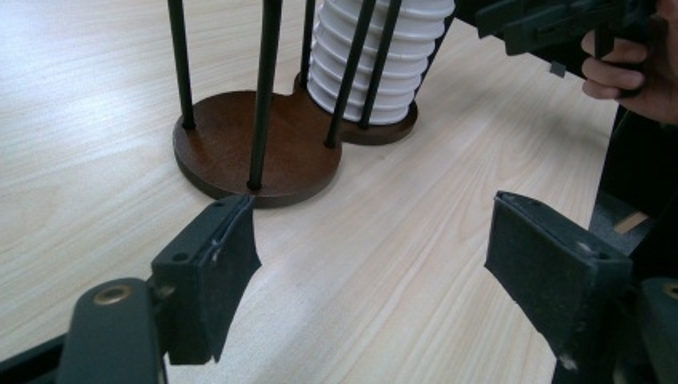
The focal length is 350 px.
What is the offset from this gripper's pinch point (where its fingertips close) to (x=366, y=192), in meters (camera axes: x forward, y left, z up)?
(0.119, -0.009, 0.007)

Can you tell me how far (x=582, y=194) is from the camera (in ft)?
0.960

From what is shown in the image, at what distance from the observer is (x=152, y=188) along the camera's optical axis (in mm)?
195

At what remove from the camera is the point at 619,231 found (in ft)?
4.641

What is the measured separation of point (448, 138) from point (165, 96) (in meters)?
0.228

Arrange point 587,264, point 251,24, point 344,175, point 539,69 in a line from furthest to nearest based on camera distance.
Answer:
1. point 539,69
2. point 251,24
3. point 344,175
4. point 587,264

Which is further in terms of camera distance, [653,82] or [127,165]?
[653,82]

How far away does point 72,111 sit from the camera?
0.220 m

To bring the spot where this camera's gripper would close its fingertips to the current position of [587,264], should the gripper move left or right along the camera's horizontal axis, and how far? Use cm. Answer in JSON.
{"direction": "right", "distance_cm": 3.6}

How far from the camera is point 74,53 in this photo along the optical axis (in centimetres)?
26.1

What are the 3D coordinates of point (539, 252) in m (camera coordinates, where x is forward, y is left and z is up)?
(0.077, -0.045, -0.013)

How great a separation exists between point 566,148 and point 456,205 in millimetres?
179

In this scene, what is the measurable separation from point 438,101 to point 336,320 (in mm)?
251

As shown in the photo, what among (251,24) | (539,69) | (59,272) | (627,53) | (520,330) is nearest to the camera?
(59,272)

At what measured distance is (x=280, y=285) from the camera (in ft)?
0.573

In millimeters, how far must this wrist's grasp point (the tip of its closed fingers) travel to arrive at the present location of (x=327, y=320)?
79

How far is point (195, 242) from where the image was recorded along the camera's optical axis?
7.3 cm

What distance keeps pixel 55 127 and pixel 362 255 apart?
0.657ft

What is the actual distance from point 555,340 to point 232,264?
7.4cm

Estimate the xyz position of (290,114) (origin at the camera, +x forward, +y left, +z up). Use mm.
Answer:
(252, 36, 56)

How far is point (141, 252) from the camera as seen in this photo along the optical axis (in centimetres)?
16.9

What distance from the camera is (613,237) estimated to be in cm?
138.5

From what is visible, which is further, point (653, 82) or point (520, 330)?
point (653, 82)

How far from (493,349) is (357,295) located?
0.075 m

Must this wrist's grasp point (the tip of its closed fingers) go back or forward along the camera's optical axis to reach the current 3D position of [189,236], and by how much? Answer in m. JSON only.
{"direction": "back", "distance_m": 0.038}

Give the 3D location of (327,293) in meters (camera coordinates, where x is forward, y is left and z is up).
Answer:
(0.177, 0.006, -0.052)

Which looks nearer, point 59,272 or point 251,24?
point 59,272
